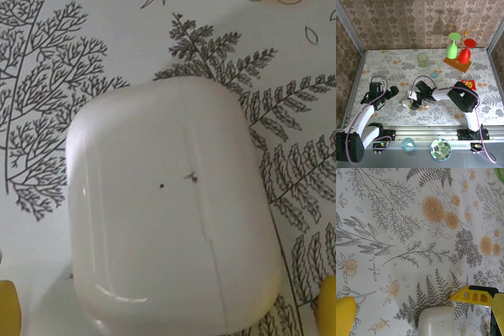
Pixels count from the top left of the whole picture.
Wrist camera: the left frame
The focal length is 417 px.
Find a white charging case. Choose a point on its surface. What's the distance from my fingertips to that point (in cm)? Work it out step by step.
Where the fingertips would meet: at (170, 299), depth ≈ 9.3 cm
White charging case: at (172, 206), depth ≈ 8.5 cm
Forward = object depth - fingertip depth = 8.5 - 9.3 = -0.8 cm
Right of the fingertips ≈ 0.0 cm
Down from the fingertips ≈ -2.2 cm
Straight-line distance = √(forward² + right² + down²) = √((-0.8)² + 0.0² + (-2.2)²) = 2.3 cm
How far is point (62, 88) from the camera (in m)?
0.124
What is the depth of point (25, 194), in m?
0.111
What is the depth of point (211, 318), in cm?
8.1
